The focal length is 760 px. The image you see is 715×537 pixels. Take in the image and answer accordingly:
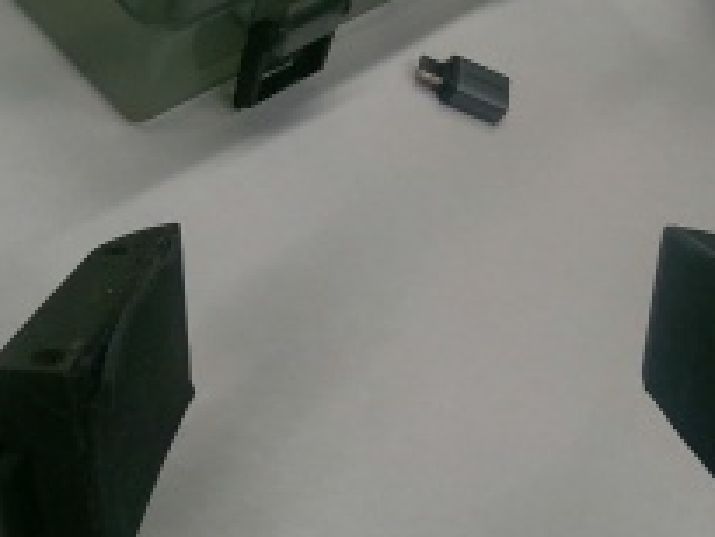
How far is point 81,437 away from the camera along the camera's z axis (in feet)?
0.22

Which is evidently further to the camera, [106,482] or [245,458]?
[245,458]

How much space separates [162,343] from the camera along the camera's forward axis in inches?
3.47

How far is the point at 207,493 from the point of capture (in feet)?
0.45

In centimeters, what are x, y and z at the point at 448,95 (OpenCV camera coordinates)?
(2.5, -4.8, 21.0)

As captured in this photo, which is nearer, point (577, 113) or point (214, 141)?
point (214, 141)

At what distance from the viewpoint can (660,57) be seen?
0.27 metres

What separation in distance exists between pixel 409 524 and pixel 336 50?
0.413ft

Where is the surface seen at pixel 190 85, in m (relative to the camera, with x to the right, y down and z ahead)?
(-0.038, -0.041, 0.171)

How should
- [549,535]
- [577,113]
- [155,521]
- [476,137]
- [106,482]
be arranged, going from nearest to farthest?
[106,482], [155,521], [549,535], [476,137], [577,113]

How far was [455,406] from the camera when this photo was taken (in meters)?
0.17

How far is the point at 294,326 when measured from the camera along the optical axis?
16.1 cm

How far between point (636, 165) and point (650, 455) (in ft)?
0.31

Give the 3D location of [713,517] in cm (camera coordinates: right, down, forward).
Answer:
(8.3, 5.8, 17.8)

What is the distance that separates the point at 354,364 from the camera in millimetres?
161

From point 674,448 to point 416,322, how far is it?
0.07 meters

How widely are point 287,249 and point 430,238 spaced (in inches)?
1.50

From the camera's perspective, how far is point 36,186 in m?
0.15

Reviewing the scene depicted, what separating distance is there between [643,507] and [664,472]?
0.040 feet

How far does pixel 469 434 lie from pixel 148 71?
102 mm

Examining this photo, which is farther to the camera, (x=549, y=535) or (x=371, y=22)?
(x=371, y=22)

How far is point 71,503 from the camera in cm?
6.8

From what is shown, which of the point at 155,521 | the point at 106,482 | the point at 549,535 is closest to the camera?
the point at 106,482
